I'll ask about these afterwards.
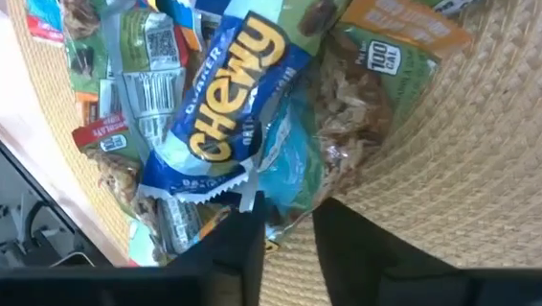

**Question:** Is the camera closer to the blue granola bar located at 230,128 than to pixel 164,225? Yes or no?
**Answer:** Yes

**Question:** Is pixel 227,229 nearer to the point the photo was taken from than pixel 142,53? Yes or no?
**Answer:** Yes

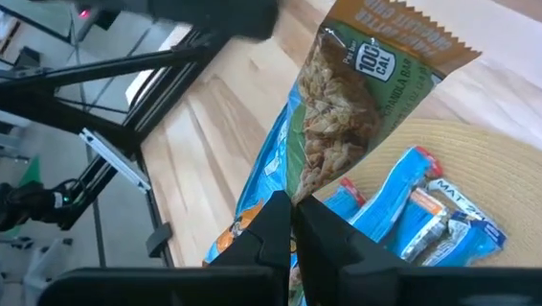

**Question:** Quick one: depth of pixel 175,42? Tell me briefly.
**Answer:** Pixel 175,42 sits about 57.5 cm away.

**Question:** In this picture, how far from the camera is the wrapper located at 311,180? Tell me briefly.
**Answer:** It's 10.0 cm away.

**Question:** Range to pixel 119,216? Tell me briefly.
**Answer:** It's about 202.7 cm away.

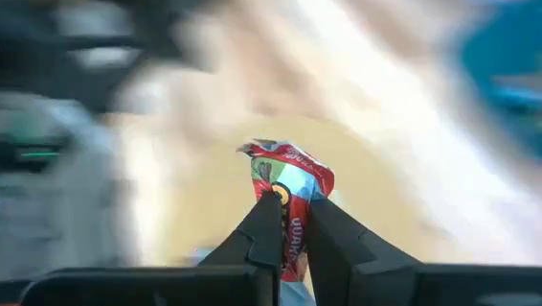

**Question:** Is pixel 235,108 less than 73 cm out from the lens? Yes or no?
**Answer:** Yes

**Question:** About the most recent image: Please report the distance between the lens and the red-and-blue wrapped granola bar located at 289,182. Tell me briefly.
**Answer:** 10.4 cm from the camera.

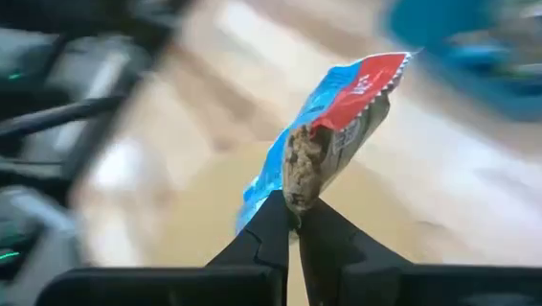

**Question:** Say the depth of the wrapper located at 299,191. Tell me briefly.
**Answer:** Close to 8.8 cm.

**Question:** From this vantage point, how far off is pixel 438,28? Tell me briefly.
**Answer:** It's 25.2 cm away.

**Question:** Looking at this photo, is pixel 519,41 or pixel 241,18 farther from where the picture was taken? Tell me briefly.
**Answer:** I'd go with pixel 241,18.

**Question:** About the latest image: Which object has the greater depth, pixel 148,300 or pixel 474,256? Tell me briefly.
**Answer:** That would be pixel 474,256.

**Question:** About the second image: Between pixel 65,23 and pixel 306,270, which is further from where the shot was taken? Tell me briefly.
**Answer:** Looks like pixel 65,23.

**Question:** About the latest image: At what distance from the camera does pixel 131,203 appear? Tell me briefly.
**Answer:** 52.3 cm or so.

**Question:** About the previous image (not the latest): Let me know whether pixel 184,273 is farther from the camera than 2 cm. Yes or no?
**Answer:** Yes

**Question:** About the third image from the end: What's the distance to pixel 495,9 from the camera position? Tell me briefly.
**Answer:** It's 30.0 cm away.

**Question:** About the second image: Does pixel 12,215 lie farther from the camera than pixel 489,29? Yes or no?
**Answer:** Yes

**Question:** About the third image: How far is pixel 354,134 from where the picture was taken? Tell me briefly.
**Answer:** That's 36.5 cm.

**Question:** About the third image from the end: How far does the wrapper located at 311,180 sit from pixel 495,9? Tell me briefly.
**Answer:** They're about 31.8 cm apart.

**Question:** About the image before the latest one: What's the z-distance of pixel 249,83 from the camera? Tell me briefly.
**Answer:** About 48.9 cm from the camera.

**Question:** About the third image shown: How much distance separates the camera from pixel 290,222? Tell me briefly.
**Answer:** It's 9.9 cm away.

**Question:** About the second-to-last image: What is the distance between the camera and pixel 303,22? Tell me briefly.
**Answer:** 45.7 cm, roughly.

